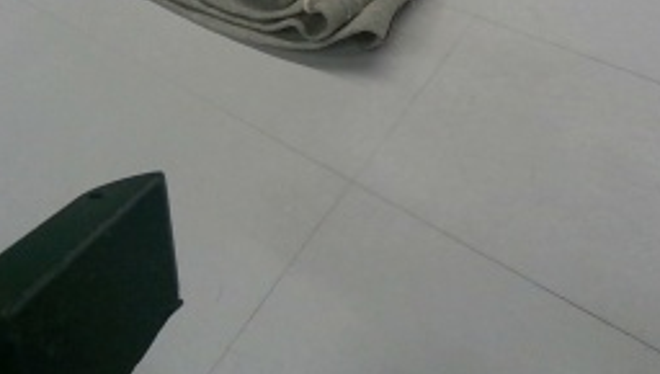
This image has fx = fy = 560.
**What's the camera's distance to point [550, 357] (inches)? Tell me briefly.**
From where the picture was taken, point [550, 357] is about 6.6 in away.

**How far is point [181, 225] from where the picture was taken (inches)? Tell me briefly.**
The distance between the lens and point [181, 225] is 8.8 in.

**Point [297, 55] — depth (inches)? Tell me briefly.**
Looking through the camera, point [297, 55] is about 9.8 in away.

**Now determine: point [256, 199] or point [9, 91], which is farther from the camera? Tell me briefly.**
Between point [256, 199] and point [9, 91], the greater distance from the camera belongs to point [9, 91].

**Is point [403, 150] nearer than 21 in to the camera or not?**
yes

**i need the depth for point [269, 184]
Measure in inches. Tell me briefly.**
From the lens, point [269, 184] is about 8.7 in away.

